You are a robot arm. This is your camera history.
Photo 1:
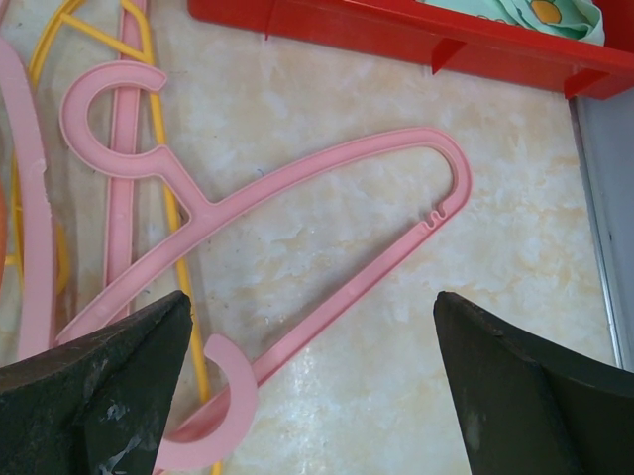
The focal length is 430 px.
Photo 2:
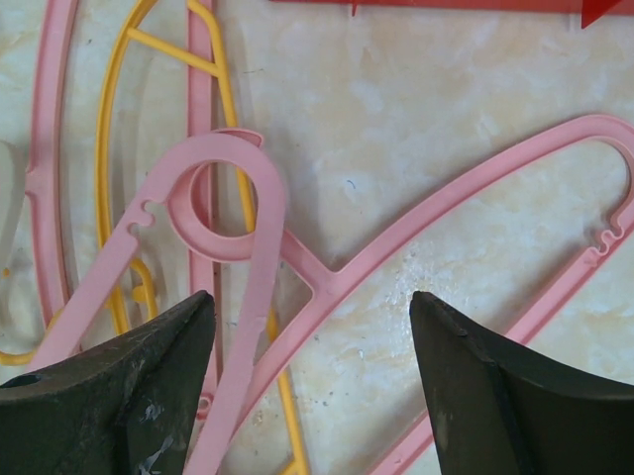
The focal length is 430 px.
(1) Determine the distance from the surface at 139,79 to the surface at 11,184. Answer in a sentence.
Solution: The Euclidean distance from the surface at 139,79 to the surface at 11,184 measures 9.8 cm.
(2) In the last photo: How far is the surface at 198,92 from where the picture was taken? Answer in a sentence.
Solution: In camera coordinates, the surface at 198,92 has a depth of 26.7 cm.
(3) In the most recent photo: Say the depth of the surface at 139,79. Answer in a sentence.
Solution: The surface at 139,79 is at a depth of 27.2 cm.
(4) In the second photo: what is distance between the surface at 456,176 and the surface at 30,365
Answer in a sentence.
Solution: From the surface at 456,176 to the surface at 30,365 it is 27.9 cm.
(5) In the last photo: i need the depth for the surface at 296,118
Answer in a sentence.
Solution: The surface at 296,118 appears at a camera distance of 27.3 cm.
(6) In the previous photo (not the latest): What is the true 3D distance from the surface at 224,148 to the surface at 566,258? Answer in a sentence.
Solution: The vector from the surface at 224,148 to the surface at 566,258 has a length of 31.6 cm.
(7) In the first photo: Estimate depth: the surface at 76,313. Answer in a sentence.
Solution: The surface at 76,313 sits 27.2 cm from the camera.
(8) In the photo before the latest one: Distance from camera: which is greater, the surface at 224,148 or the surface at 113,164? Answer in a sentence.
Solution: As for the surface at 224,148 and the surface at 113,164, the farther away is the surface at 224,148.
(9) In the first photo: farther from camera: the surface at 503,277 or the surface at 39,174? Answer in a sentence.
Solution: Seen from the camera, of the surface at 503,277 and the surface at 39,174 the further one is the surface at 503,277.
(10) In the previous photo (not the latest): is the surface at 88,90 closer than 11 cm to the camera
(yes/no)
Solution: no
